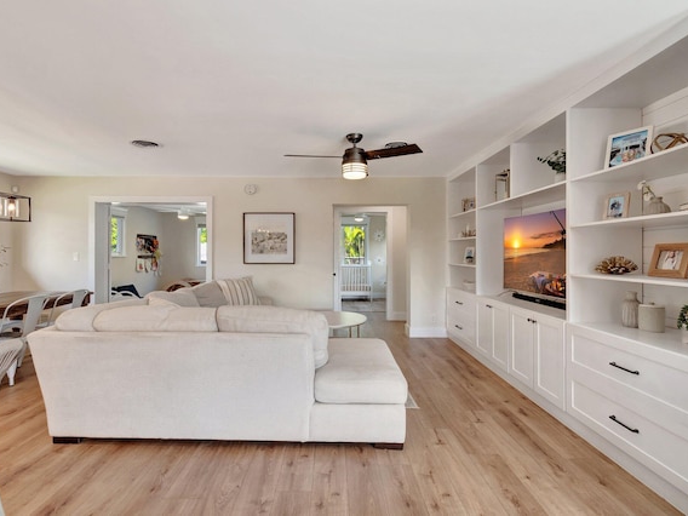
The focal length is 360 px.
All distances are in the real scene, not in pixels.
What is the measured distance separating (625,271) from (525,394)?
1358 millimetres

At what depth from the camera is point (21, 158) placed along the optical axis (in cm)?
413

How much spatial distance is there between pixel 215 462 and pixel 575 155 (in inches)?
120

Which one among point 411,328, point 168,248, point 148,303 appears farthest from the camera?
point 168,248

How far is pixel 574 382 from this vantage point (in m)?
2.45

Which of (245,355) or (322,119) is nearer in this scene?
(245,355)

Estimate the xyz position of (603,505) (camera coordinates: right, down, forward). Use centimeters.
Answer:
(125, 120, 179)

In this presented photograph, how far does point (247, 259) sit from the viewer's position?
5.26 meters

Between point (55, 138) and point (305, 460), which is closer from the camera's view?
point (305, 460)

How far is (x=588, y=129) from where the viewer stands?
2.55 meters

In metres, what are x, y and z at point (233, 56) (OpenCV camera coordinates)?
(-0.63, -1.14, 2.04)

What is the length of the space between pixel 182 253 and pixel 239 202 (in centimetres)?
489

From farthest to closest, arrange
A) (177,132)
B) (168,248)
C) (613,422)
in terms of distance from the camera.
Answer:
(168,248)
(177,132)
(613,422)

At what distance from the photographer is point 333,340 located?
3073 mm

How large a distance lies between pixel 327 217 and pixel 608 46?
147 inches

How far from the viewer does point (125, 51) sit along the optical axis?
6.47ft

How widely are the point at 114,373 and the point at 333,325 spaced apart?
5.73 feet

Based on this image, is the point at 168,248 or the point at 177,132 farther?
the point at 168,248

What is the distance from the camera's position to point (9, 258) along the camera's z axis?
4.99 meters

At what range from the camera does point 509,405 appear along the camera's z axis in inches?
117

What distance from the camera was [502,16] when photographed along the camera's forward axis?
174cm

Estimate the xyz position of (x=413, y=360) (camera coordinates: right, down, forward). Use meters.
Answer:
(0.79, 1.17, 4.16)

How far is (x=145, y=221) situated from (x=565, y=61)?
868cm
